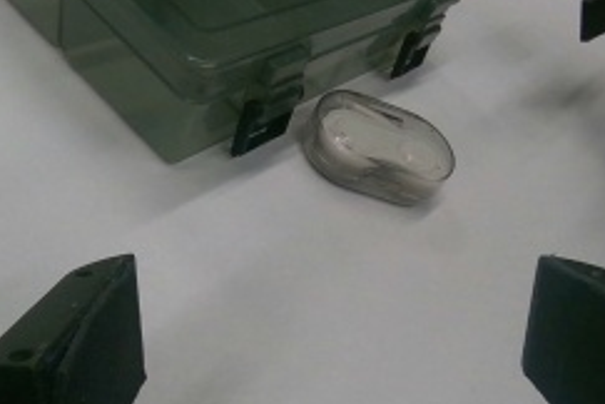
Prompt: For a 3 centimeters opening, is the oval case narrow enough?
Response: no

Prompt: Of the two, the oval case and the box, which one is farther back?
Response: the oval case

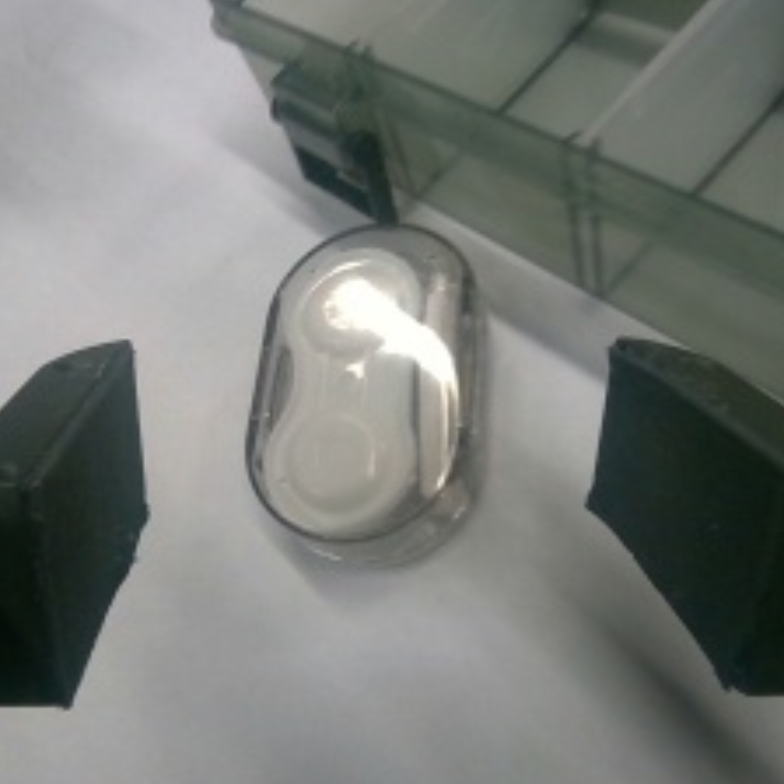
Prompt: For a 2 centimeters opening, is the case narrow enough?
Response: no

